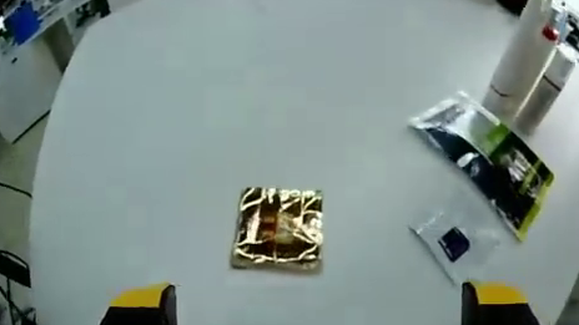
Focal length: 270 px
### Is a leftward move in the image the correct choice for getting from the tall white squeeze tube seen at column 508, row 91 to the gold foil packet seen at column 278, row 228?
Yes

### In a horizontally mirrored copy of this shot, the gold foil packet seen at column 278, row 228 sits on which side of the tall white squeeze tube, right or left?
Right

### To drag a selection box from the center of the tall white squeeze tube to the center of the gold foil packet seen at column 278, row 228 in top-origin pixel coordinates, would the y displacement be positive or negative?
Positive

